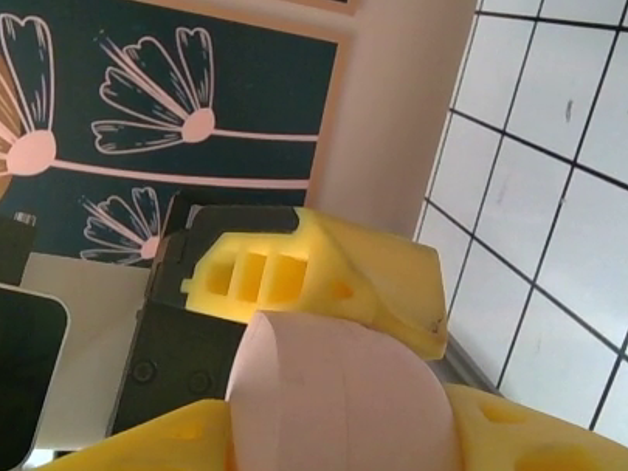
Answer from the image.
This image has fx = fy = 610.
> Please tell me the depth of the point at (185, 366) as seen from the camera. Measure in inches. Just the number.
6.5
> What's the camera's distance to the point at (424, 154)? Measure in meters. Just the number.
0.684
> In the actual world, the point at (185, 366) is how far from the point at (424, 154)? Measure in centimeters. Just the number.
55.7
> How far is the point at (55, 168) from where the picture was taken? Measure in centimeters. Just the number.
63.3
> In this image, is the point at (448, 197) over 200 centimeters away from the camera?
no
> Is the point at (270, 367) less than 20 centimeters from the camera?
yes
